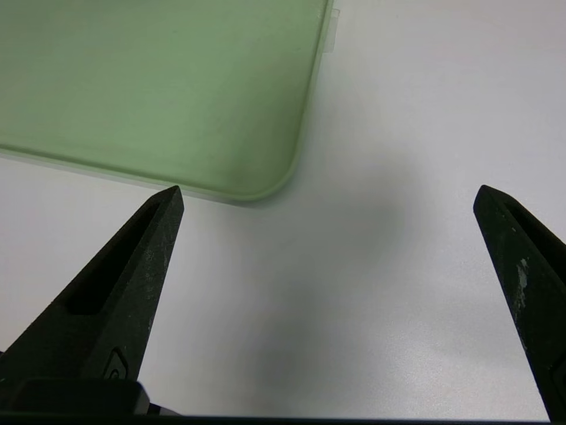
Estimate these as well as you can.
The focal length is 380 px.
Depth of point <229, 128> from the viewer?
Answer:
Roughly 26 centimetres from the viewpoint.
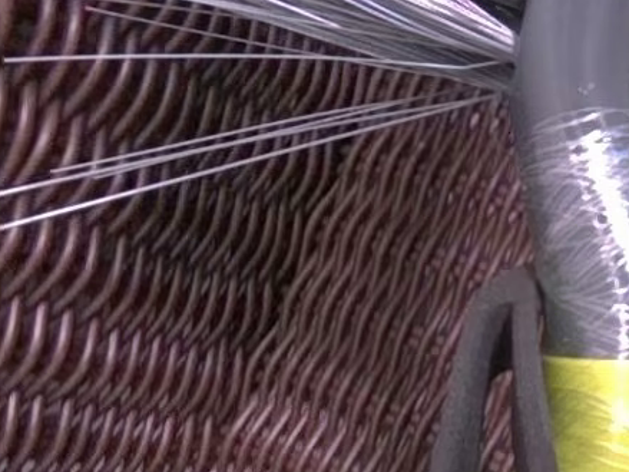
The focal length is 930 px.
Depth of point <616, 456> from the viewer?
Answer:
Roughly 11 centimetres from the viewpoint.
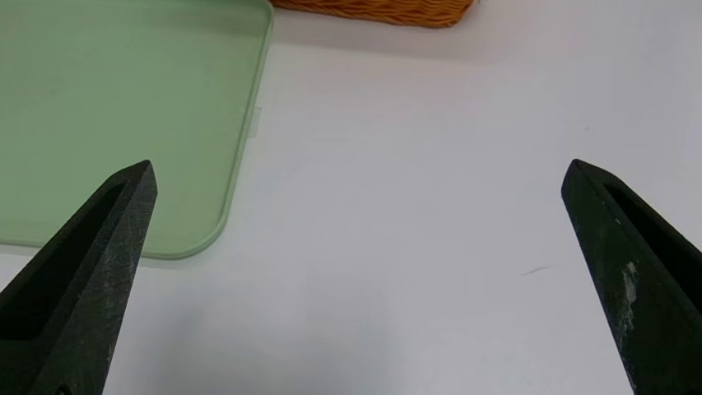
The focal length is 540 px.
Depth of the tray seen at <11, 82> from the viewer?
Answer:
Roughly 41 centimetres from the viewpoint.
